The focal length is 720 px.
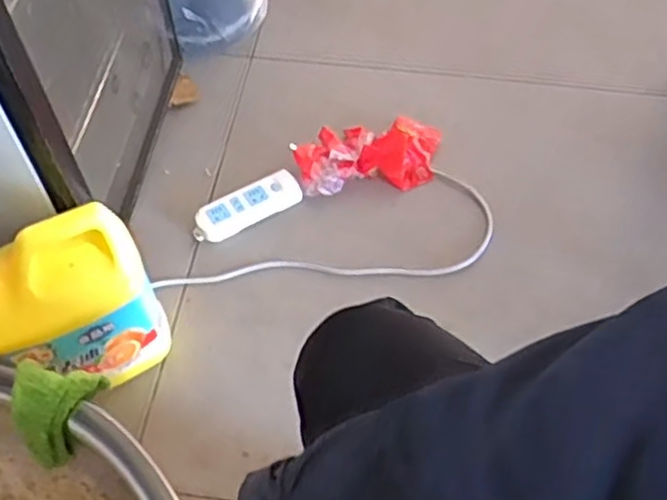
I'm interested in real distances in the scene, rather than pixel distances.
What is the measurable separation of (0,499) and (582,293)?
0.769 metres

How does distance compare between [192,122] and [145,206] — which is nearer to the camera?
[145,206]

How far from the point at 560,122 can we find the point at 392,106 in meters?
0.277

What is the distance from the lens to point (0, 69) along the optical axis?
0.667 m

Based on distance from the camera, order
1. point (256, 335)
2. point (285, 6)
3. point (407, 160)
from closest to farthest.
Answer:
point (256, 335), point (407, 160), point (285, 6)

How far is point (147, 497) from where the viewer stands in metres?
0.679

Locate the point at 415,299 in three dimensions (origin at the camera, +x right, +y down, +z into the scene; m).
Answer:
(0.114, 0.069, 1.011)

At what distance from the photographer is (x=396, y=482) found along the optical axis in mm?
377

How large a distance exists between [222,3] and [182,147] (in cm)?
24.0

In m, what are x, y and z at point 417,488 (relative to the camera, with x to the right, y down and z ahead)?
(0.043, 0.122, 0.371)

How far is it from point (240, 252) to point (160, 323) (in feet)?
0.597

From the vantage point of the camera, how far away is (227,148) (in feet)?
3.896

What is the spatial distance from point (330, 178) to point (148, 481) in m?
0.535

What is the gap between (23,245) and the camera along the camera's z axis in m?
0.734

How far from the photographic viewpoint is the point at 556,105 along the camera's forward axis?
1.164 metres

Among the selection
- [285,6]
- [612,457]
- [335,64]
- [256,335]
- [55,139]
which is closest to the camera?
[612,457]

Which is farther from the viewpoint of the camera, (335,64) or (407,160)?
(335,64)

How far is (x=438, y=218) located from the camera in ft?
3.487

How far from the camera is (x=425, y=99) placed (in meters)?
1.209

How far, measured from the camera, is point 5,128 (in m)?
0.721

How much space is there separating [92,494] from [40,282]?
0.763 ft

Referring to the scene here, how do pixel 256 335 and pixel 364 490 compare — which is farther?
pixel 256 335

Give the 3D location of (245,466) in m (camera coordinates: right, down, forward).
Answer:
(-0.106, 0.262, 0.871)
